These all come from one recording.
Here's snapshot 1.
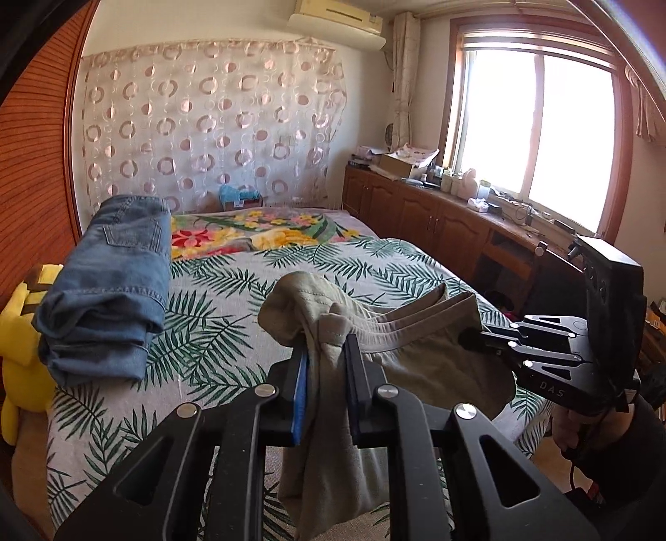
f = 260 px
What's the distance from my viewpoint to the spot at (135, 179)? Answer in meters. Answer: About 1.43m.
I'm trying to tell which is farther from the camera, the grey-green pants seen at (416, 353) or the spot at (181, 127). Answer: The spot at (181, 127).
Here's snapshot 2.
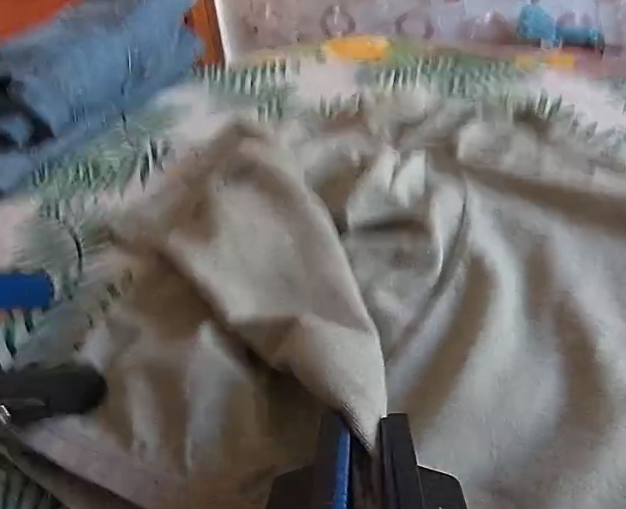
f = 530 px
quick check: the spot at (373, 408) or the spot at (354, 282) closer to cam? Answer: The spot at (373, 408).
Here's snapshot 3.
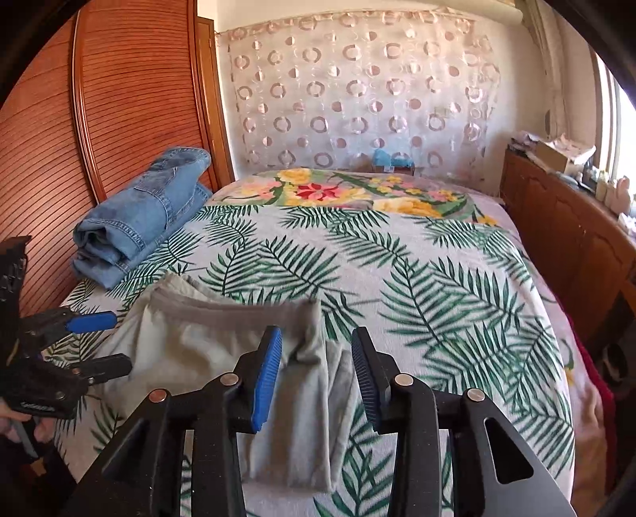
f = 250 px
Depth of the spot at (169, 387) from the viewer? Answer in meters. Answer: About 0.15m.
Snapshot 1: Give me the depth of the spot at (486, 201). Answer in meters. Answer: About 1.39m.
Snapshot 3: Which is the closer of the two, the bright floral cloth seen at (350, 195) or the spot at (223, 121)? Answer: The bright floral cloth seen at (350, 195).
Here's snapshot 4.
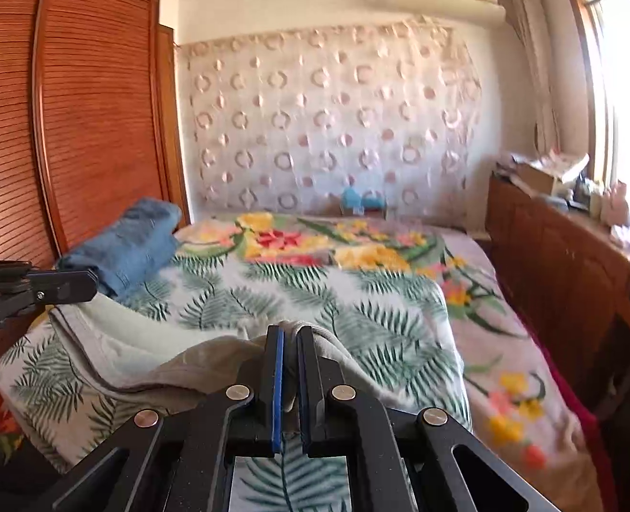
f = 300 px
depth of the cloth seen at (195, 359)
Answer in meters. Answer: About 0.13m.
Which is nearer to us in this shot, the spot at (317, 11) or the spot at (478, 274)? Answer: The spot at (478, 274).
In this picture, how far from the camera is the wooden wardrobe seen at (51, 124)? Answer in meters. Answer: About 0.63m.
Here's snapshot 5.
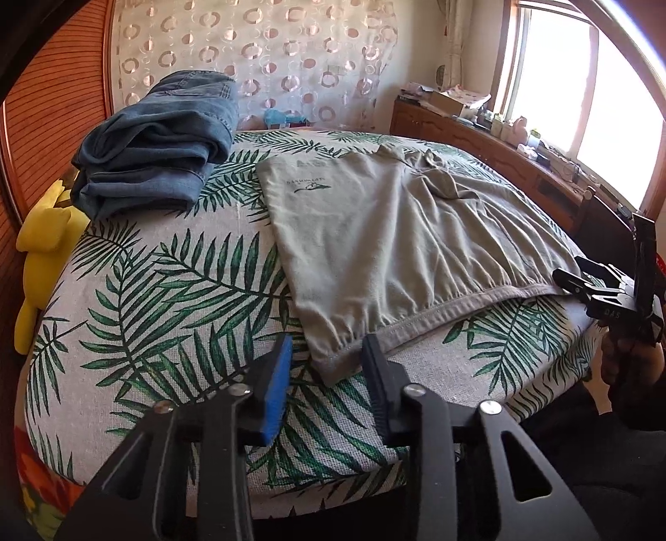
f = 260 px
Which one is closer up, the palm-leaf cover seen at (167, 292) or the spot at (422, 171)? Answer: The palm-leaf cover seen at (167, 292).
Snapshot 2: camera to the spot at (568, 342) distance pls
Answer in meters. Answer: About 0.16m.
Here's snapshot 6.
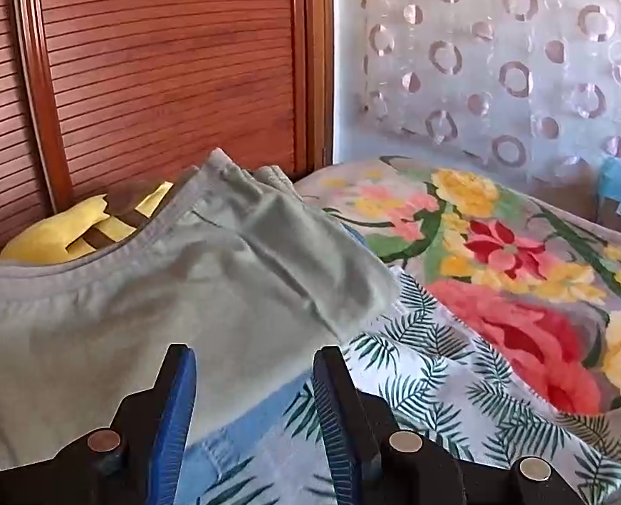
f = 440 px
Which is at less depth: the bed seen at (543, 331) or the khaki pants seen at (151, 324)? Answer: The khaki pants.
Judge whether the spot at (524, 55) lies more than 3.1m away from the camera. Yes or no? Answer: No.
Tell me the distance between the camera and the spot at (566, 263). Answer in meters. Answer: About 0.86m.
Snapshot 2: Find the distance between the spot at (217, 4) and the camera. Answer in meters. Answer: About 2.22m.
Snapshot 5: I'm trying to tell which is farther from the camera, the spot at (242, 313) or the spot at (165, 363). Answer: The spot at (242, 313).
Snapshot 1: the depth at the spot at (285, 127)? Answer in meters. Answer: About 1.76m.
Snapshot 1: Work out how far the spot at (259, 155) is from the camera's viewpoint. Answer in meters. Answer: About 1.82m.
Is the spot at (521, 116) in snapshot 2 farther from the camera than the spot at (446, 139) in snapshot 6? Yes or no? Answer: No.
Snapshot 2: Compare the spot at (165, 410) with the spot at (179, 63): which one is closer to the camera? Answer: The spot at (165, 410).
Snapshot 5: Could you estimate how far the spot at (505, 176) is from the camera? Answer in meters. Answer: About 1.10m.
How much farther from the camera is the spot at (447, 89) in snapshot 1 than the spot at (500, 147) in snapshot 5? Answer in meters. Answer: 0.35m.
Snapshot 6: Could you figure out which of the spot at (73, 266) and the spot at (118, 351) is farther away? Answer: The spot at (73, 266).
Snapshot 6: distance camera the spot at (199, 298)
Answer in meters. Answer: About 0.21m.
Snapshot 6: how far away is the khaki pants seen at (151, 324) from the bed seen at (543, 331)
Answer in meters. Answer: About 0.71m.
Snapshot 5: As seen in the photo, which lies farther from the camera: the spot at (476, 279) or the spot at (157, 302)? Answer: The spot at (476, 279).
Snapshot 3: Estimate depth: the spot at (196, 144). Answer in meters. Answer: About 1.03m.
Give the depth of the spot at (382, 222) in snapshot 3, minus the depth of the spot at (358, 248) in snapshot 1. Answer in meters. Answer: -0.19m.
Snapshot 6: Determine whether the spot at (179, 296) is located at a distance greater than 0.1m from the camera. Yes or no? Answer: Yes.
